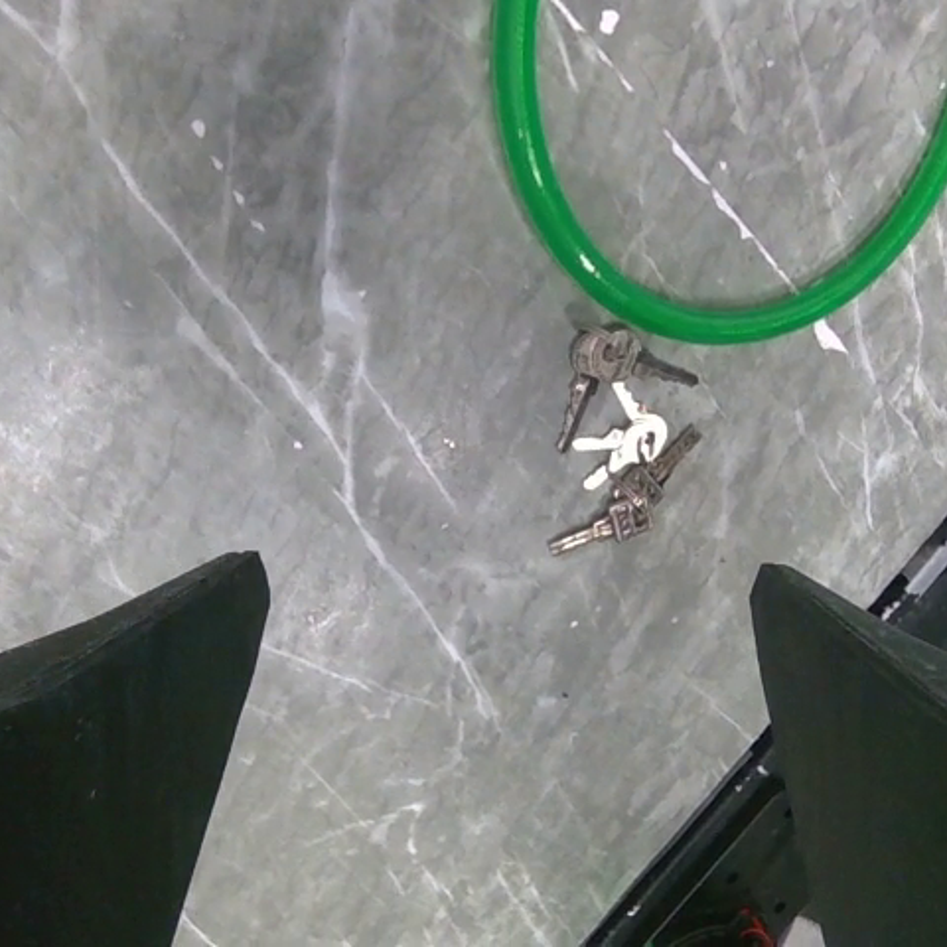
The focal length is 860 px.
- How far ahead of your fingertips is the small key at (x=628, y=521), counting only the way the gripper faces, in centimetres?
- 10.8cm
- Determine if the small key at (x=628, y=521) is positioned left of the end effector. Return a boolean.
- false
